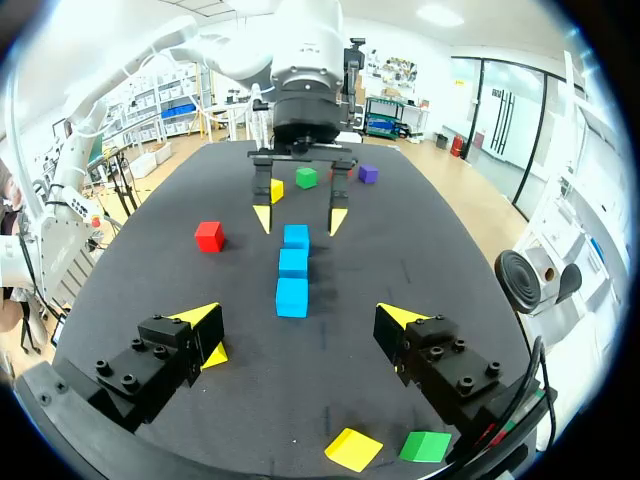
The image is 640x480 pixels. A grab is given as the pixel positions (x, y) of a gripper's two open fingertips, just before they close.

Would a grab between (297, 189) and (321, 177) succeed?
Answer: Yes

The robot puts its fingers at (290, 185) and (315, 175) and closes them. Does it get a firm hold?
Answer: Yes

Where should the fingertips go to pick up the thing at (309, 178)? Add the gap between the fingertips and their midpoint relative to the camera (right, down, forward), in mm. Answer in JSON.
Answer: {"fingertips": [[291, 180], [321, 182]], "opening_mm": 59, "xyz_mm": [1, -101, 411]}

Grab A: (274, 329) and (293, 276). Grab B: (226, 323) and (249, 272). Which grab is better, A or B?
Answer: A

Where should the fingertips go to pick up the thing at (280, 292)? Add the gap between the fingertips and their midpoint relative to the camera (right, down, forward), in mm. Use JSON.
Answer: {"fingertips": [[268, 301], [315, 303]], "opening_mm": 50, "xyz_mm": [-14, 73, 212]}

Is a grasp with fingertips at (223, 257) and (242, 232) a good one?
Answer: No

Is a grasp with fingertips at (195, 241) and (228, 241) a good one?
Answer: Yes

